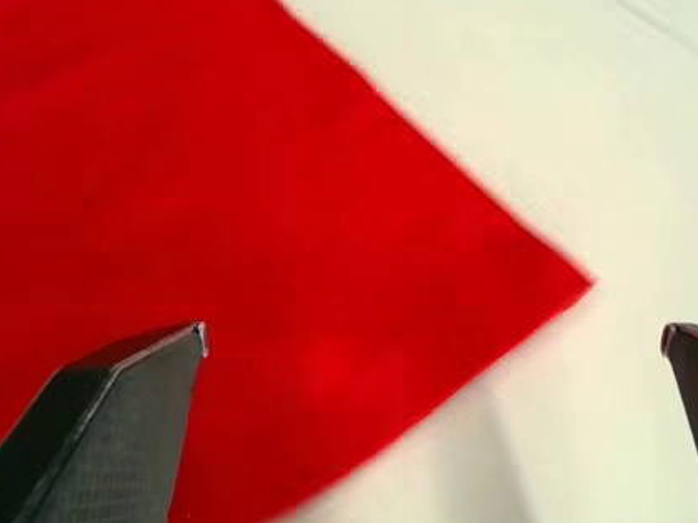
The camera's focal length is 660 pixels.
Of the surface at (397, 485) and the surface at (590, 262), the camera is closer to the surface at (397, 485).
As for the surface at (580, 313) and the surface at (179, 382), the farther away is the surface at (580, 313).
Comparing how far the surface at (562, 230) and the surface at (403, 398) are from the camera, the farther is the surface at (562, 230).
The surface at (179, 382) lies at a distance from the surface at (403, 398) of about 3 inches.
